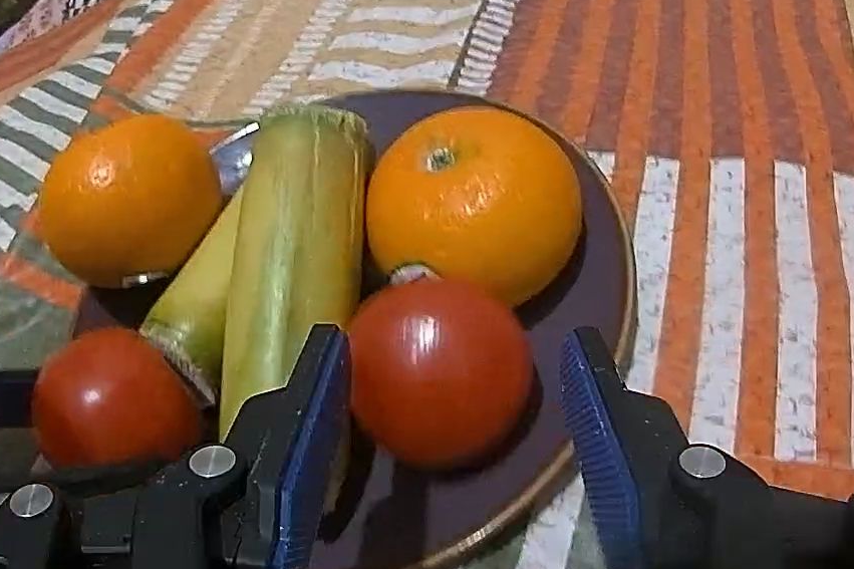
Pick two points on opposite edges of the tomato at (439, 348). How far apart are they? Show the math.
True size ≈ 4.4 cm
Endpoints: (436, 278), (446, 469)
Size in pixels = √((446 - 436)² + (469 - 278)²) = 191 px
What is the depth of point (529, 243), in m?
0.159
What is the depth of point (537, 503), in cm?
14.0
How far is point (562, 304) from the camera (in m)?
0.171
